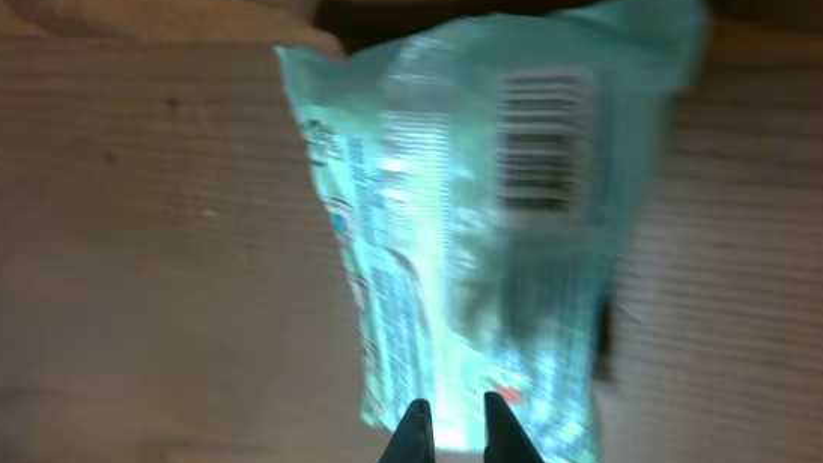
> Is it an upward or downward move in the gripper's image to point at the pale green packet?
Up.
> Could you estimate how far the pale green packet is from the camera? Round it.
Around 9 cm.
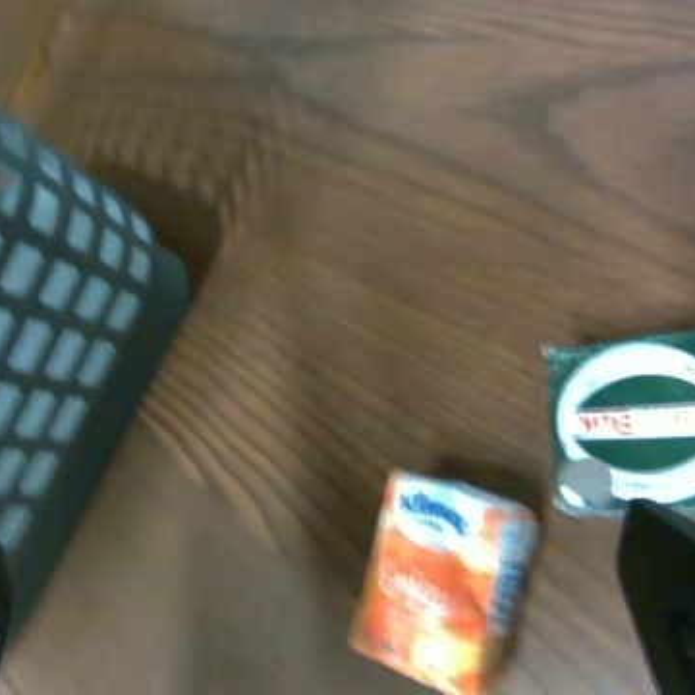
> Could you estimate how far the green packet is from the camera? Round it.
Around 21 cm.
